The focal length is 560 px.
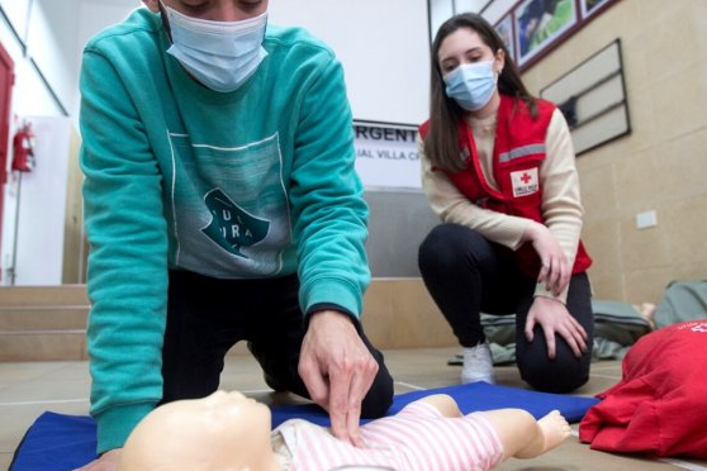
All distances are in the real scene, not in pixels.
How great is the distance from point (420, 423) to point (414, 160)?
3.85m

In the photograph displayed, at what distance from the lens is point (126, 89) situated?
34.4 inches

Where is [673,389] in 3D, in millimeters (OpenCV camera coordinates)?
(454, 218, 785)

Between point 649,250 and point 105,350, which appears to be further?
point 649,250

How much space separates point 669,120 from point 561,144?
1.65 metres

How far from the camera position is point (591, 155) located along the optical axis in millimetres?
3304

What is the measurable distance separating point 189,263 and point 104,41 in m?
0.41

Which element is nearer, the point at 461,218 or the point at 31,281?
the point at 461,218

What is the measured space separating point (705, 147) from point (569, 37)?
4.27 feet

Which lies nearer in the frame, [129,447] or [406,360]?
[129,447]

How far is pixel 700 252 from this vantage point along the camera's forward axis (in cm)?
259

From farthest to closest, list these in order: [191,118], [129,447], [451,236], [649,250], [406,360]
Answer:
[649,250]
[406,360]
[451,236]
[191,118]
[129,447]

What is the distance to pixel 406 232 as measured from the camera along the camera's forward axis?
3667 mm

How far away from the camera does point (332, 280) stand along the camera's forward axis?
2.36 feet

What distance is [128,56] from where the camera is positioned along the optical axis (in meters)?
0.88

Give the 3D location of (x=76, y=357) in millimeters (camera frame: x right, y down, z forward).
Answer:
(-1402, 620, 2852)

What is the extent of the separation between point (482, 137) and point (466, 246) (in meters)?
0.33

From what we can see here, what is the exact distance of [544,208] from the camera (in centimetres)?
153

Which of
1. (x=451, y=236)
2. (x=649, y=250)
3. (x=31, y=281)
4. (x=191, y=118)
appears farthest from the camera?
(x=31, y=281)

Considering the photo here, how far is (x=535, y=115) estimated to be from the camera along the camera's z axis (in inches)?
60.4

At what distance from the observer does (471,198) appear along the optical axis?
160 cm

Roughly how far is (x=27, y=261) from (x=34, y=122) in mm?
1161

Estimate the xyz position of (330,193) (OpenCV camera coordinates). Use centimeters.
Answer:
(-4, -7, 90)
